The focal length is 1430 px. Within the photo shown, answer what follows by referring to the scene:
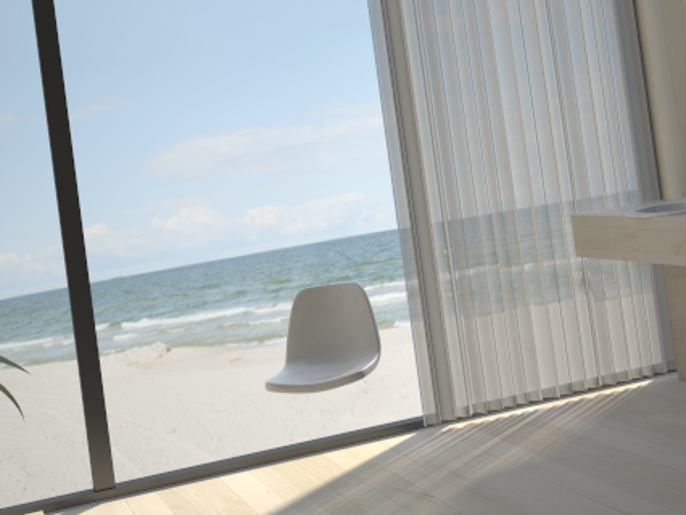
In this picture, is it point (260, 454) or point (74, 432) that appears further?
point (74, 432)

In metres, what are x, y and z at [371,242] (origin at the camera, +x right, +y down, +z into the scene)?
(0.32, -0.17, 16.15)

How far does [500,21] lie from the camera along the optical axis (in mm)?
5887

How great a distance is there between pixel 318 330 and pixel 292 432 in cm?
1082

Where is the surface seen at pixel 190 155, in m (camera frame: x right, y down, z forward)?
(-1.65, -1.13, 15.91)

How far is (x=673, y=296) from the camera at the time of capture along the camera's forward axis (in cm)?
599

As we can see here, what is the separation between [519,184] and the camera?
595cm

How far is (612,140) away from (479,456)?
5.14ft

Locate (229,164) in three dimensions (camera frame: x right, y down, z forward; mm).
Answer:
(-1238, -1027, 15966)

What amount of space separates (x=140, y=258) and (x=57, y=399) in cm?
167

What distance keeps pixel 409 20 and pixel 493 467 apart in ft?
6.05

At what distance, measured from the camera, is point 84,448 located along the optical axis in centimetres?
1588

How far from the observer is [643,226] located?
5287 millimetres

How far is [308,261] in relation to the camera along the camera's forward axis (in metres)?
16.1

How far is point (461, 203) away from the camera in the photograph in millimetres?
5898

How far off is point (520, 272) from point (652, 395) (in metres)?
0.74

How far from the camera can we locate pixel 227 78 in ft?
52.2

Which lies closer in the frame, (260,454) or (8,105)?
(260,454)

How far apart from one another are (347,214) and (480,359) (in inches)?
403

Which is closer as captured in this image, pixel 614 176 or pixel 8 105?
pixel 614 176

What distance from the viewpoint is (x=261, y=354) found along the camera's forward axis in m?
16.1
